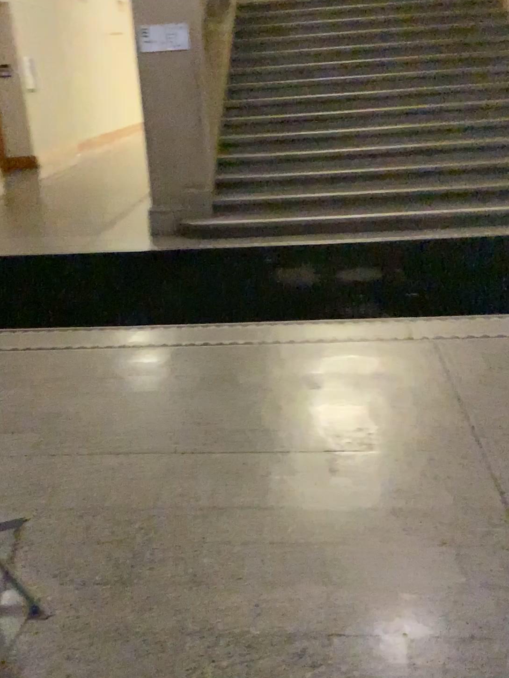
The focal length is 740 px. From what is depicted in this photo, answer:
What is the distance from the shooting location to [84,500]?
2.67 meters

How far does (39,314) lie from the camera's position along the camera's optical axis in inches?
187

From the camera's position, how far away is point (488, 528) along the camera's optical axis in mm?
2403

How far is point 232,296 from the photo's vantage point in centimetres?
489

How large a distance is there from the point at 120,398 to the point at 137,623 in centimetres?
155

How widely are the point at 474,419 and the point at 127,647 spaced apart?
1745 millimetres

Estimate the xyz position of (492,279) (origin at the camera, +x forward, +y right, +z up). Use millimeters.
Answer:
(4851, 1544, 388)

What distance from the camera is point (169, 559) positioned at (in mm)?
2332

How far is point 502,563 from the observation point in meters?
2.24

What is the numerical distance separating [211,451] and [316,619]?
3.43 ft

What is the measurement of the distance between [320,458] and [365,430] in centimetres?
29

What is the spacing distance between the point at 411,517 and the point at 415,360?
137cm

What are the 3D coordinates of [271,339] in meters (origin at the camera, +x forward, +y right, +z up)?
(4.16, 0.09, 0.00)

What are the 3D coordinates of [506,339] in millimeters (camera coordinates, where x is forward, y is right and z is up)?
(3912, 1316, 0)

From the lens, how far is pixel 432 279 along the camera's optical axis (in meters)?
4.94

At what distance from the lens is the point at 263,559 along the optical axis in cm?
231

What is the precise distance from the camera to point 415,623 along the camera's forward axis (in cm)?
202
